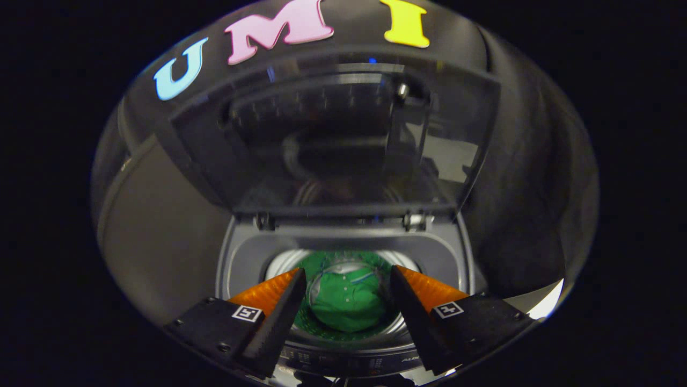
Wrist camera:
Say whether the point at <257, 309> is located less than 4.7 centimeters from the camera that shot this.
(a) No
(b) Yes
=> (a)
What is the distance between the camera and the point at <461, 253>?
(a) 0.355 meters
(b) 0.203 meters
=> (b)
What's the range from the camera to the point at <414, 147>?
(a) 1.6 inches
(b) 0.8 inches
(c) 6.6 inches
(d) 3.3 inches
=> (c)
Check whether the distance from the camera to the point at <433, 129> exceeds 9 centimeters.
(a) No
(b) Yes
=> (b)
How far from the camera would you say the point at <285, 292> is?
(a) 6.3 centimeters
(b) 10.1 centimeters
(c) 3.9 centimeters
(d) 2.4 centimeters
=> (b)
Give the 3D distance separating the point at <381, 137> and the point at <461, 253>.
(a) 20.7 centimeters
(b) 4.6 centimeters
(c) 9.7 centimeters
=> (a)
